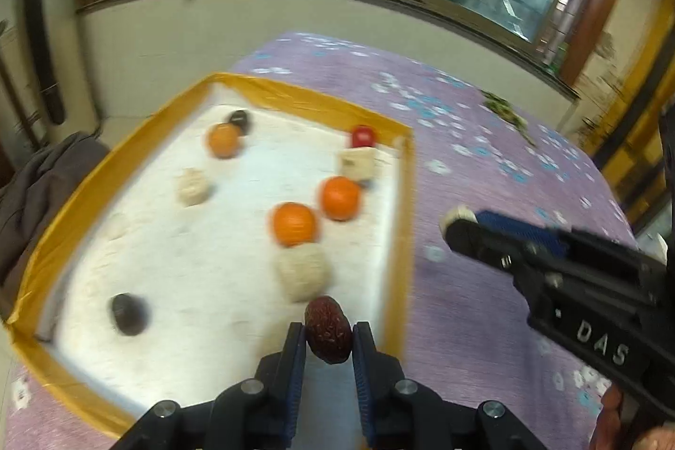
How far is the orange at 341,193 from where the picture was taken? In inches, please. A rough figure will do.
8
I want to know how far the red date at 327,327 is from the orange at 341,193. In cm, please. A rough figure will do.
12
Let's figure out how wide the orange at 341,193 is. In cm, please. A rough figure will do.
3
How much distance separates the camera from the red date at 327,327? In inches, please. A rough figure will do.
5
